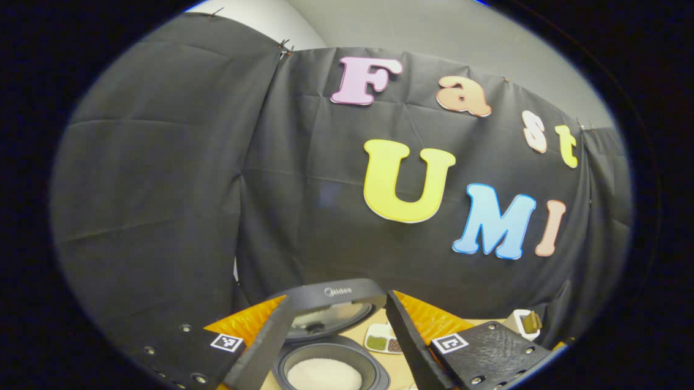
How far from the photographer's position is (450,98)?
65.6 centimetres

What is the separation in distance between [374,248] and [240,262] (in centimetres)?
68.6

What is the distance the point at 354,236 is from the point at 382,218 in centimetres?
13.6

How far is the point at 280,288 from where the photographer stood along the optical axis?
828mm

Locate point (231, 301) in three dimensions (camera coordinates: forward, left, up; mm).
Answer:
(723, 584, -601)

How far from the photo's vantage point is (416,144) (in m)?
0.706

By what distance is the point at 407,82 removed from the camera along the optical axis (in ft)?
2.263

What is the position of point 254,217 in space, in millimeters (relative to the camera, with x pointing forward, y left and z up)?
(806, 416, -107)

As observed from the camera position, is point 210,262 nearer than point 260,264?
Yes

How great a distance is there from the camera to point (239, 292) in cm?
84.2

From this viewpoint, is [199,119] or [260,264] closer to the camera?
[199,119]

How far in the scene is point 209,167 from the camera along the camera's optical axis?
0.614 m

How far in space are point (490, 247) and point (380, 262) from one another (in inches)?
19.75

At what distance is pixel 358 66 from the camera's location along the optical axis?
0.712 metres

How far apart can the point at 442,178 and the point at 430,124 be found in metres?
0.250

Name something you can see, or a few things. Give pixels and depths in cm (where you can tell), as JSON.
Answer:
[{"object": "rice cooker", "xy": [331, 375]}, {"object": "divided dish", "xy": [383, 338], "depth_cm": 53.6}]

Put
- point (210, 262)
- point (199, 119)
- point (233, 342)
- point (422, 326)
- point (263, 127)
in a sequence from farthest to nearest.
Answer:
1. point (263, 127)
2. point (210, 262)
3. point (199, 119)
4. point (422, 326)
5. point (233, 342)

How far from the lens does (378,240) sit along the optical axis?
0.741 meters
